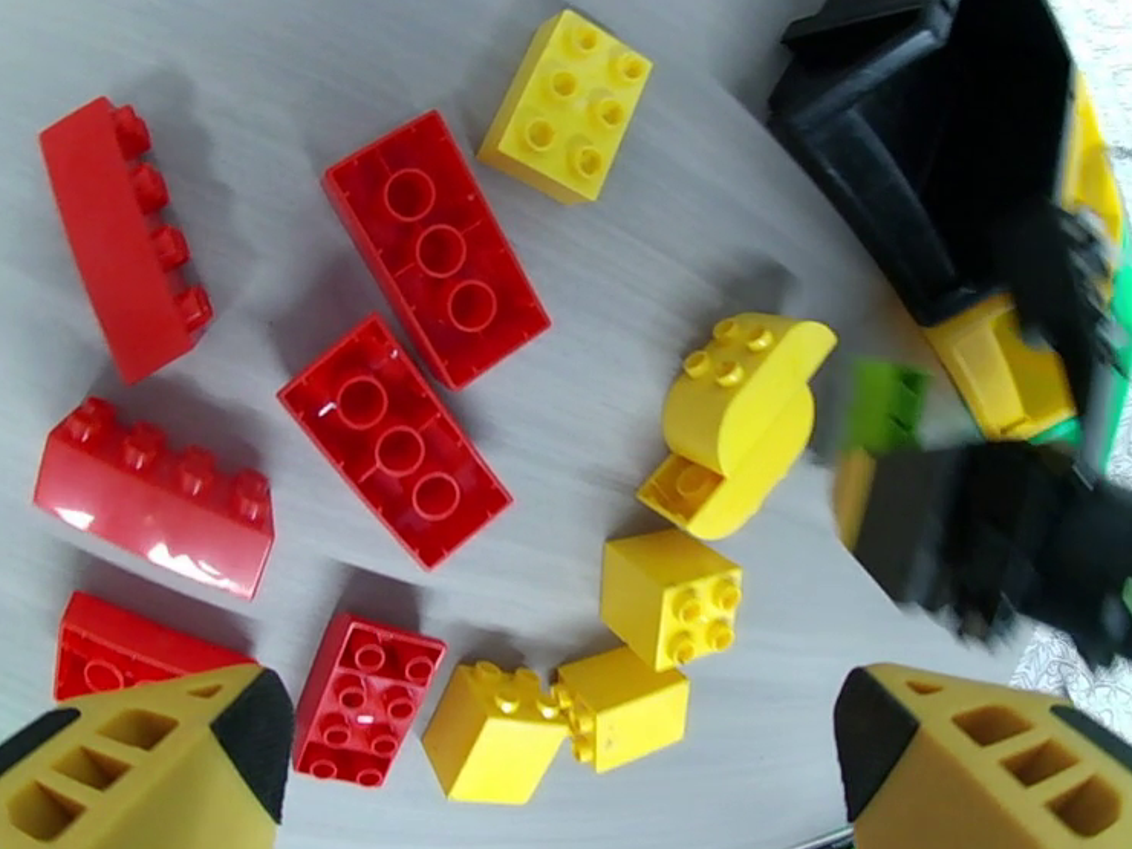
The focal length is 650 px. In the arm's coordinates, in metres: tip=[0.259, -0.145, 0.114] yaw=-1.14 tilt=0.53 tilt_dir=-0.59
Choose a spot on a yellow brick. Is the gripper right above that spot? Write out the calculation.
Yellow brick: pixel (494, 733)
Going straight down, the gripper lands at: (401, 529)
Error right in the image ≈ 0.021 m
Error up in the image ≈ -0.070 m
Image right, in the arm's axes = (cos(yaw), sin(yaw)) = (cos(-1.14), sin(-1.14)) = (0.418, -0.909)
Image up, in the arm's axes = (-sin(yaw), cos(yaw)) = (0.909, 0.418)
Move = error right * image right + error up * image up = 0.021 * (0.418, -0.909) + (-0.070) * (0.909, 0.418) = (-0.055, -0.048) m
Goal = tip + move = (0.259, -0.145) + (-0.055, -0.048) = (0.204, -0.193) m
Distance to move = sqrt((-0.055)^2 + (-0.048)^2) = 0.073 m
Lined up (within 0.02 m)? 0.073 >= 0.02, so no
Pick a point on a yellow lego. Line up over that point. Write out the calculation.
Yellow lego: pixel (559, 126)
Going straight down, the gripper lands at: (401, 529)
Error right in the image ≈ 0.043 m
Error up in the image ≈ 0.107 m
Image right, in the arm's axes = (cos(yaw), sin(yaw)) = (cos(-1.14), sin(-1.14)) = (0.418, -0.909)
Image up, in the arm's axes = (-sin(yaw), cos(yaw)) = (0.909, 0.418)
Move = error right * image right + error up * image up = 0.043 * (0.418, -0.909) + 0.107 * (0.909, 0.418) = (0.115, 0.006) m
Goal = tip + move = (0.259, -0.145) + (0.115, 0.006) = (0.374, -0.139) m
Distance to move = sqrt(0.115^2 + 0.006^2) = 0.115 m
Lined up before moving (within 0.02 m)? 0.115 >= 0.02, so no
